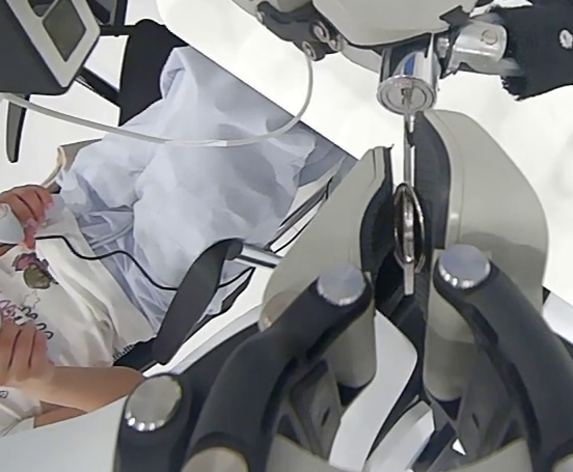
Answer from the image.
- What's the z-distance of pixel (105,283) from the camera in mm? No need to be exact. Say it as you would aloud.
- Eight hundred ninety-three millimetres
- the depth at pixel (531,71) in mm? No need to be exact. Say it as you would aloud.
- One hundred fifty-two millimetres
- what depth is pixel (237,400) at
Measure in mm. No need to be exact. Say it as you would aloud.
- Seventy-two millimetres
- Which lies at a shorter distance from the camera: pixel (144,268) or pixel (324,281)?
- Pixel (324,281)
